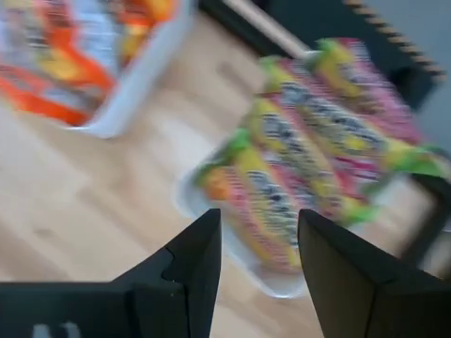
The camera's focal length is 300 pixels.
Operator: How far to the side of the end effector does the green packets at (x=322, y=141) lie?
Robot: Right by 0.065 metres
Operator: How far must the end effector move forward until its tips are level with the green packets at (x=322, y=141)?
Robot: 0.152 metres
